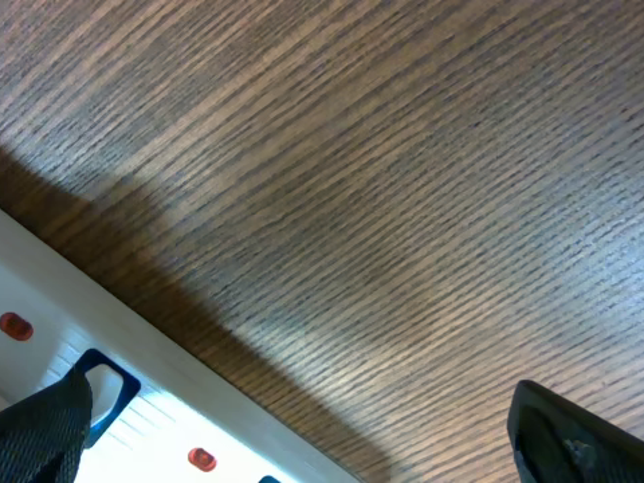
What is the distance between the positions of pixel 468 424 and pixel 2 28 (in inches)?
6.12

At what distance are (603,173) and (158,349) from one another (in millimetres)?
115

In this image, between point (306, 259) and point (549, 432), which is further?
point (306, 259)

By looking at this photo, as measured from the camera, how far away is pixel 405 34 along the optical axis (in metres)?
0.09

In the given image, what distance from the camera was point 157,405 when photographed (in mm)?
103

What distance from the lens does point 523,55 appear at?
0.10 metres

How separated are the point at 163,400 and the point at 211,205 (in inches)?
1.91

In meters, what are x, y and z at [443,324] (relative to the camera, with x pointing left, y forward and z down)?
(-0.032, 0.116, 0.022)

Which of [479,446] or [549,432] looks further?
[479,446]

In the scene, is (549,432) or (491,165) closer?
(549,432)

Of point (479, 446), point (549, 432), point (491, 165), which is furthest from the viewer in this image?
point (479, 446)

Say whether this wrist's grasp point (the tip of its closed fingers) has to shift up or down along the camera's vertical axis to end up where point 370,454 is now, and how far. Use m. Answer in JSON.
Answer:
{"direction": "down", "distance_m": 0.029}

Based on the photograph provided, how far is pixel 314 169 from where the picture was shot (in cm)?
10.3

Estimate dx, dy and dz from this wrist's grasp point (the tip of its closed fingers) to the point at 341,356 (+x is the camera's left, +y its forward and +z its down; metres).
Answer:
(-0.010, 0.025, -0.003)

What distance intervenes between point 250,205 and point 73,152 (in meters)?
0.04

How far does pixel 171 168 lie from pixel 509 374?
104 mm

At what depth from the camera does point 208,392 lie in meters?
0.11

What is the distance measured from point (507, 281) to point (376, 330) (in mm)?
35

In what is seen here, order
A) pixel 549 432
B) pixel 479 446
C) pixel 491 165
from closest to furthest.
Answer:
1. pixel 549 432
2. pixel 491 165
3. pixel 479 446

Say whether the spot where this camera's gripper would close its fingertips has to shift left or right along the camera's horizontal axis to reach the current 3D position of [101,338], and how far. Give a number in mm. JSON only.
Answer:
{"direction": "left", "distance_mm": 47}

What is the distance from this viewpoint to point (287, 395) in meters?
0.12

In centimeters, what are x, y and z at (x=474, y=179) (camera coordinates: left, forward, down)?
(-3.6, 10.4, -1.5)

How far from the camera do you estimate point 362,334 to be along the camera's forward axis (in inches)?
4.60

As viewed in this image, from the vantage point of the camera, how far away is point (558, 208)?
0.347 feet

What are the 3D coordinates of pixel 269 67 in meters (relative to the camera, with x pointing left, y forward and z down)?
(0.012, 0.096, -0.039)

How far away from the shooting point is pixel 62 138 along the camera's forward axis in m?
0.10

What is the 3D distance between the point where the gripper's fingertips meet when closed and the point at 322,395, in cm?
3.1
